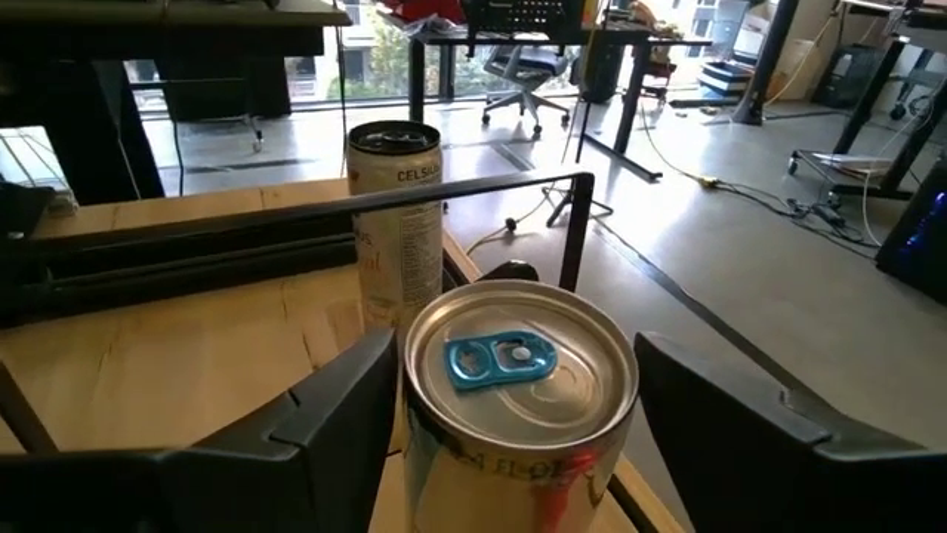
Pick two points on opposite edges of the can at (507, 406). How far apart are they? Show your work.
Physical span ≈ 4.4 cm
Edges: (406, 406), (632, 406)
Span in pixels = 632 - 406 = 226 px
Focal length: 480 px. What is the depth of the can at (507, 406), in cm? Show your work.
Distance from the camera = focal length * physical span / span in pixels = 480 * 4.4 / 226 = 9.3 cm
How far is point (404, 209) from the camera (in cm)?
28.2
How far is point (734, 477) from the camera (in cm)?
7.1
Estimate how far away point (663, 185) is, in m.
2.81
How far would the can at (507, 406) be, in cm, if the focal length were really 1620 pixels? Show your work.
Distance from the camera = focal length * physical span / span in pixels = 1620 * 4.4 / 226 = 31.5 cm
